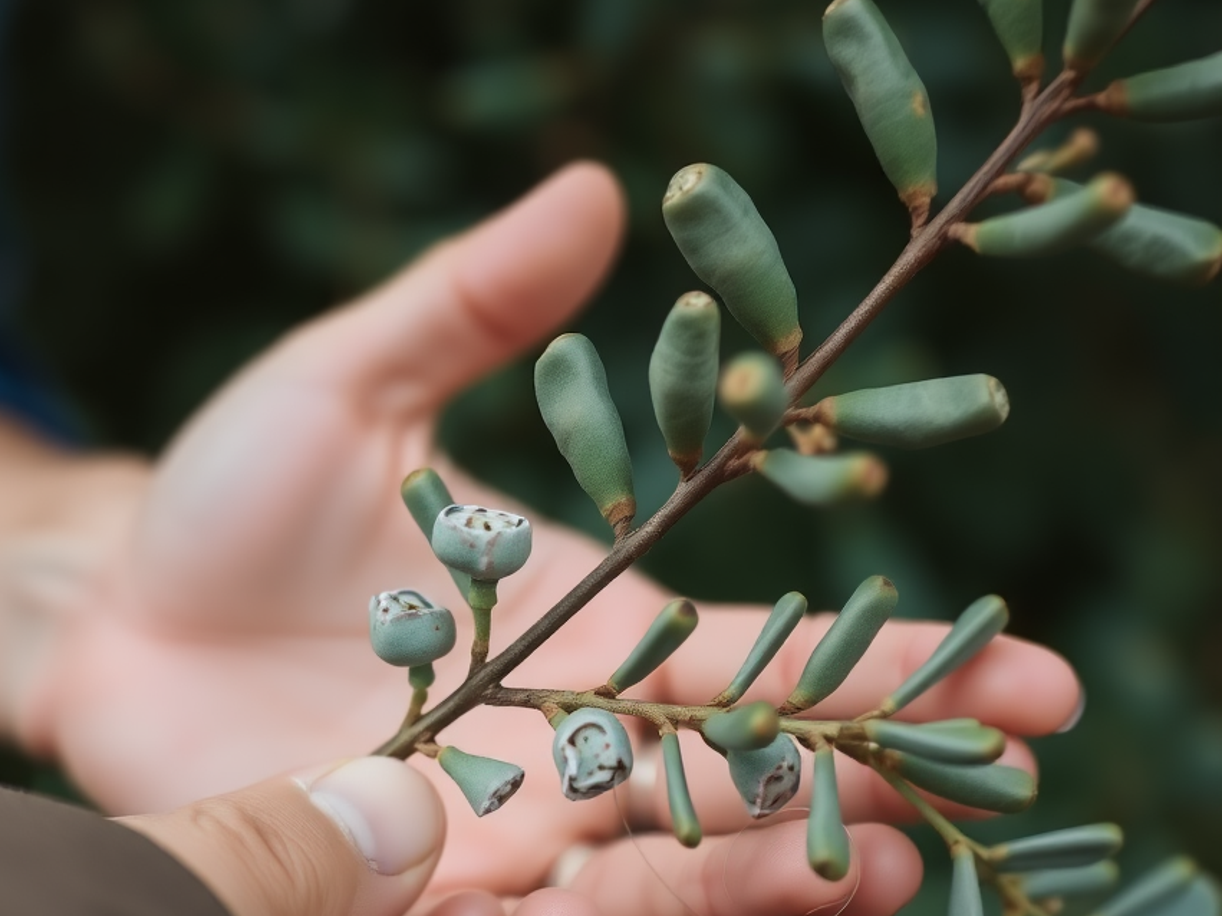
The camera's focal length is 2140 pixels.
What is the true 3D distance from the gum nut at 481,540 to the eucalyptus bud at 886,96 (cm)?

8.6

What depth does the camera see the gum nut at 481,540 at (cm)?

32.1

